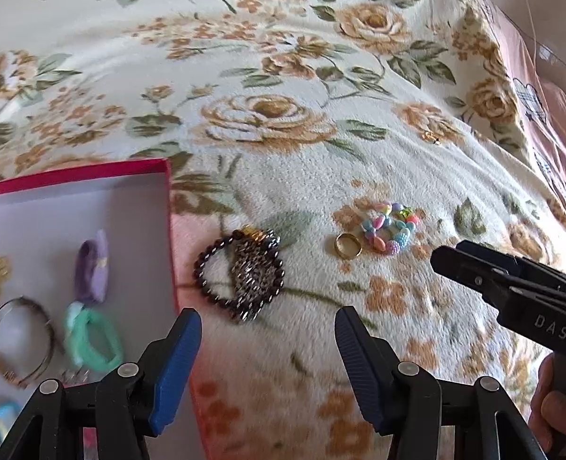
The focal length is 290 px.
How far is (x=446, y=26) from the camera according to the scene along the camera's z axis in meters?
0.499

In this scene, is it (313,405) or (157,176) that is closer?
(313,405)

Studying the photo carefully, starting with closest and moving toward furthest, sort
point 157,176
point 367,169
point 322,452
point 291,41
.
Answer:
1. point 322,452
2. point 157,176
3. point 367,169
4. point 291,41

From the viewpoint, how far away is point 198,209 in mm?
238

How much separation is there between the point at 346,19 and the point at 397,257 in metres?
0.515

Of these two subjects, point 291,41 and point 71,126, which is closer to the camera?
point 71,126

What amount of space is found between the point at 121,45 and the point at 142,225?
36.1 centimetres

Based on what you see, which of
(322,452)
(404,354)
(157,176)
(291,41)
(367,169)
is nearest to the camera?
(322,452)

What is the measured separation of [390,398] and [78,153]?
33.2cm

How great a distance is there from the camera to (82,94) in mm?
302

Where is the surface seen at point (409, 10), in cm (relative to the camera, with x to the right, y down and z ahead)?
(30.1, -51.0, 49.0)

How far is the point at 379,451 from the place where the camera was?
142 millimetres

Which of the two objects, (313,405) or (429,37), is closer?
(313,405)

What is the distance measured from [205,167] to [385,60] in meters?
0.501

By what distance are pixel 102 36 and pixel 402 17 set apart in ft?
2.001

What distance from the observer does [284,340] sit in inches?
7.28

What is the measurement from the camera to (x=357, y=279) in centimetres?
22.3

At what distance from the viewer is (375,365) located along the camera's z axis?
77 millimetres

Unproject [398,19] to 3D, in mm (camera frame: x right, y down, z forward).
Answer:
(269, -476, 497)

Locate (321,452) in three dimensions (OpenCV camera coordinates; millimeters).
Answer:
(25, 136, 141)

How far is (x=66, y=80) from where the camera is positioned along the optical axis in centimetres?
30.6

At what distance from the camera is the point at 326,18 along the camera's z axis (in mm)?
468

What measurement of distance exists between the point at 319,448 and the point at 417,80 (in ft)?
2.152
